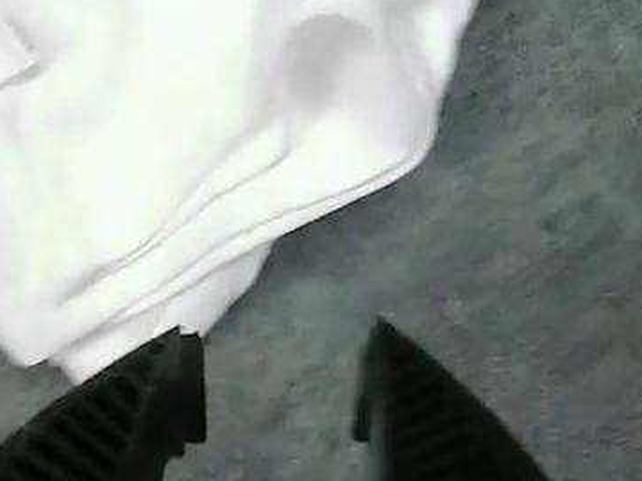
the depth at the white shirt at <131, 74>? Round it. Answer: 20 centimetres
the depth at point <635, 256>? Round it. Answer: 25 centimetres
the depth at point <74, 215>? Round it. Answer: 21 centimetres
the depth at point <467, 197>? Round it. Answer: 24 centimetres
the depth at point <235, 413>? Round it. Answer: 25 centimetres
